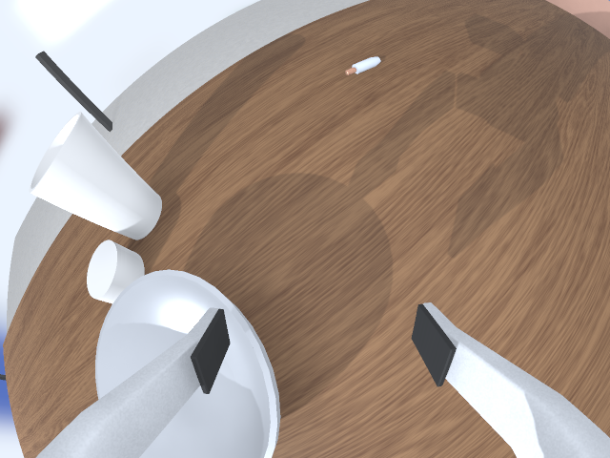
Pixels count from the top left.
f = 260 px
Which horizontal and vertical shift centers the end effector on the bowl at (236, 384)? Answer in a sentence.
I'd say 4.7 cm to the left and 5.6 cm down.

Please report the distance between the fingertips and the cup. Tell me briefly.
roughly 17.4 cm

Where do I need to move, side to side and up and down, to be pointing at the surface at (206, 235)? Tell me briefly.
Roughly 8.2 cm to the left and 1.5 cm up.

